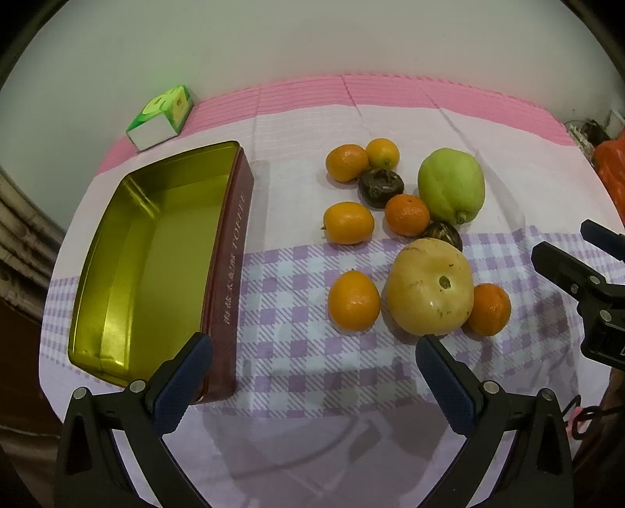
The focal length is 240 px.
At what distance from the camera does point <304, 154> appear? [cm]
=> 25.8
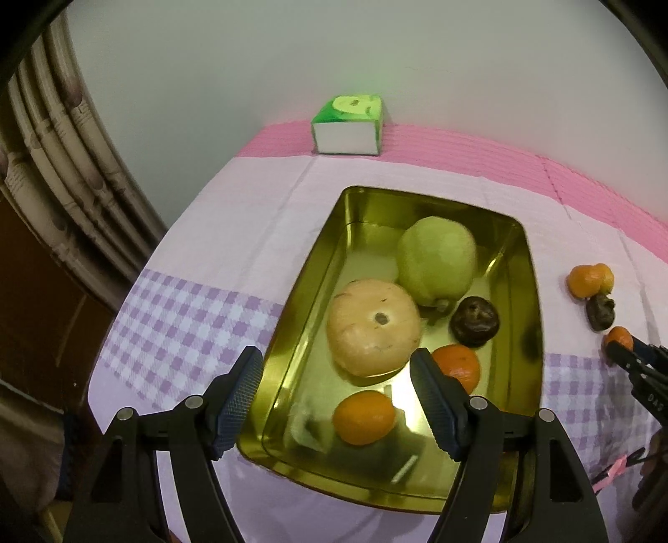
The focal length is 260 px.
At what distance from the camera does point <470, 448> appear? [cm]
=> 5.0
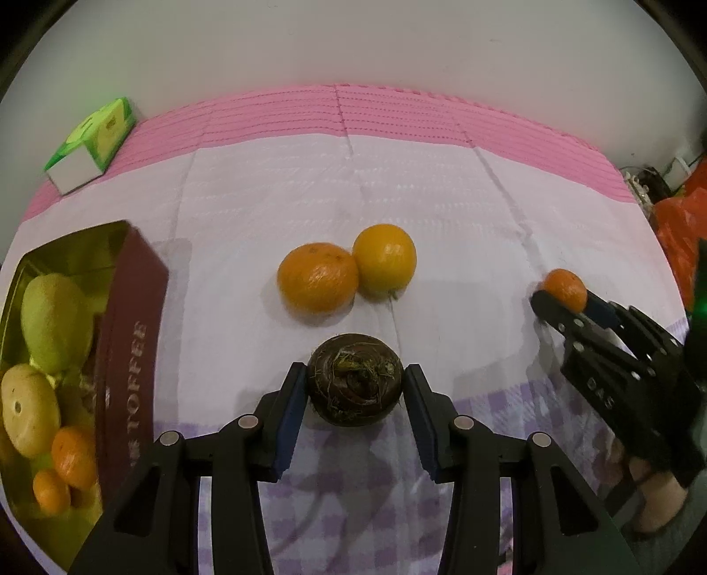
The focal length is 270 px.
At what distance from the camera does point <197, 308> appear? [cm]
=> 14.6
